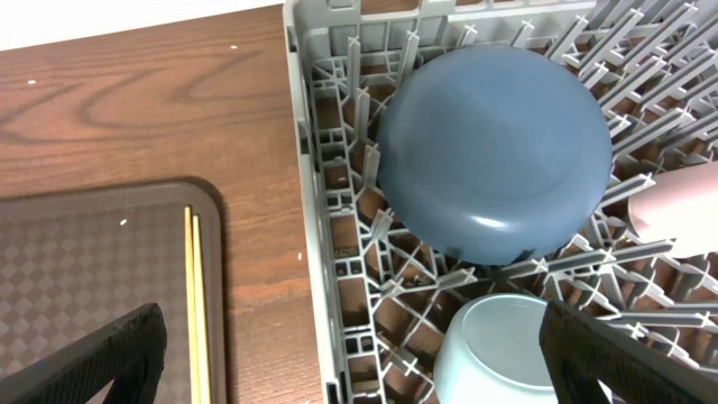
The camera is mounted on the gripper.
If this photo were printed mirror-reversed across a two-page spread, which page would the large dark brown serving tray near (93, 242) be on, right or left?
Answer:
right
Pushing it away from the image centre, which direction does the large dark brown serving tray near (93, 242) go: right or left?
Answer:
left
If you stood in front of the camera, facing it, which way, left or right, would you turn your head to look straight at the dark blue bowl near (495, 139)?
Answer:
left
